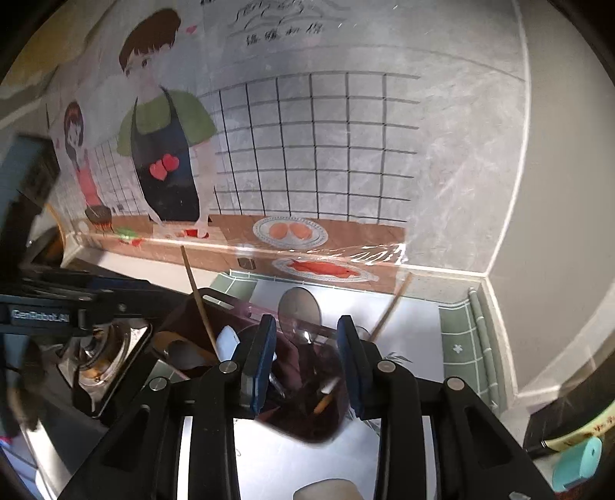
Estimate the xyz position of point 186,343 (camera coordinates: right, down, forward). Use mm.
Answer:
(-121, 83, 207)

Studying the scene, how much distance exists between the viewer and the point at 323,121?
0.238 metres

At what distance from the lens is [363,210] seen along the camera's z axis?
0.297 m

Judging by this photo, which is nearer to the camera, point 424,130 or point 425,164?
point 424,130

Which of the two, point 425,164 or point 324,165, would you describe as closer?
point 425,164

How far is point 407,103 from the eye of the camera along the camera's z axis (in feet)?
0.648

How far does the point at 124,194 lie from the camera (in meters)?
0.406

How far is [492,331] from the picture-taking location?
22.4 centimetres

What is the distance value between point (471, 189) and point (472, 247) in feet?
0.293

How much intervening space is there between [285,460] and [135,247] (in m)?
0.564

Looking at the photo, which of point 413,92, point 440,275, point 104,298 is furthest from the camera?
point 440,275

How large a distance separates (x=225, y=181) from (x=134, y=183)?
0.807 feet

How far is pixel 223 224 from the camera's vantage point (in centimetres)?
37.7

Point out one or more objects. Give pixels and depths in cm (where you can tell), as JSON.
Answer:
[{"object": "metal ladle", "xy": [300, 308], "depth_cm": 17.4}, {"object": "pale blue spoon", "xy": [226, 340], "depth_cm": 16.0}, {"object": "dark maroon utensil holder", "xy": [307, 419]}, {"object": "wooden chopstick", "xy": [200, 304], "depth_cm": 22.8}, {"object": "cartoon splashback wall", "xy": [307, 154], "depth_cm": 26.9}, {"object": "green tiled mat", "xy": [465, 350], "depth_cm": 25.5}]

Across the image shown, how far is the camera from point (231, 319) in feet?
0.705

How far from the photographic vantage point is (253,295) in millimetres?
379

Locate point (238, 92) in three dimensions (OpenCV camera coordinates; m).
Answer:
(-0.086, -0.213, 0.234)

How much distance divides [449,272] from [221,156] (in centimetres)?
37.4
